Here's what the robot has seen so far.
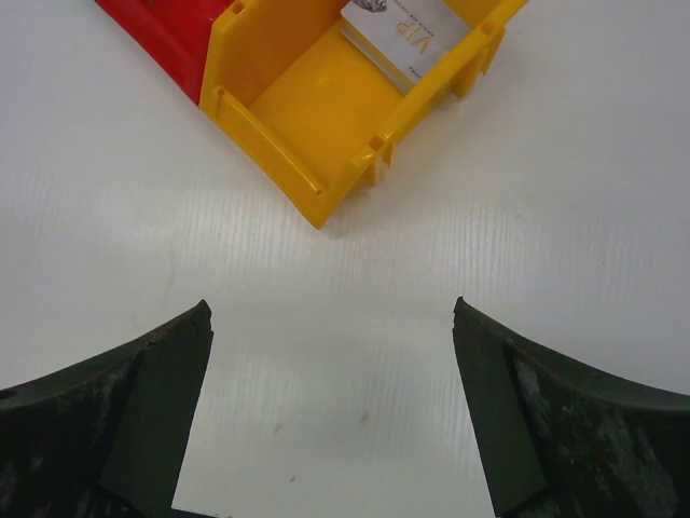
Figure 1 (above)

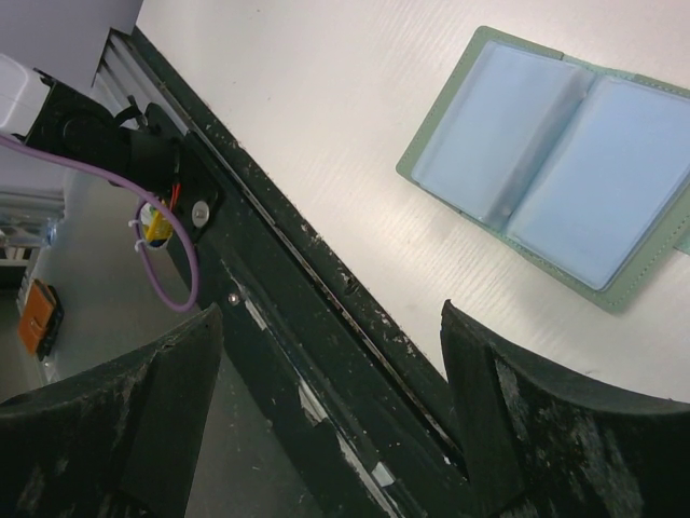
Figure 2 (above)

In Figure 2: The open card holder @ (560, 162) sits sixteen centimetres from the gripper's fingertips.
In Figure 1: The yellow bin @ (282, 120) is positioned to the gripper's left.
